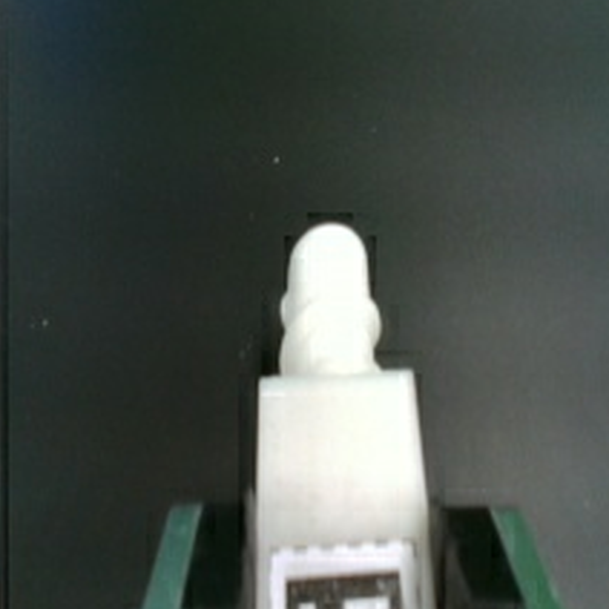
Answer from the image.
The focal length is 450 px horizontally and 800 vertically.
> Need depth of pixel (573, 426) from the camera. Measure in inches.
4.6 inches.
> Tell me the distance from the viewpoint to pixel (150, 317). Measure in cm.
12.9 centimeters.
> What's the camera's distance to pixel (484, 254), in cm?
13.5 centimeters.
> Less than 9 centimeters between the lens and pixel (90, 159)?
No.
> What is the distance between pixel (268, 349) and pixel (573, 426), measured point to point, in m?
0.081 meters.
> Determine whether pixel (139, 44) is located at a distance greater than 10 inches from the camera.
No.
